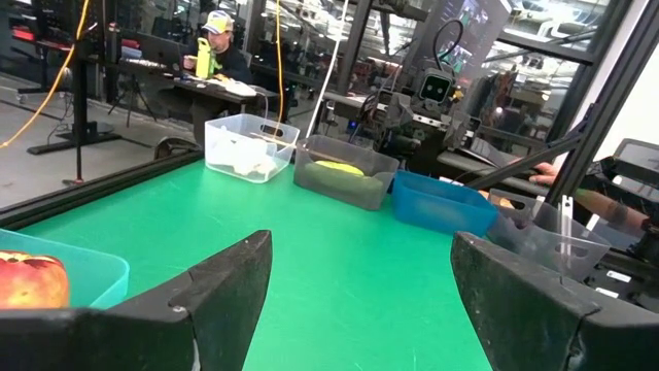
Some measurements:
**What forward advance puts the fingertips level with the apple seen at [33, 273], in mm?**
In the pointing direction, the distance still to close between the jaws and the apple seen at [33, 273] is 66 mm.

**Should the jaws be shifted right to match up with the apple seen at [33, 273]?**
No.

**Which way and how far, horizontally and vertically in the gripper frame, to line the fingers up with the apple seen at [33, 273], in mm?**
To center the apple seen at [33, 273] on the tool axis, the gripper moves 183 mm left and 56 mm down.

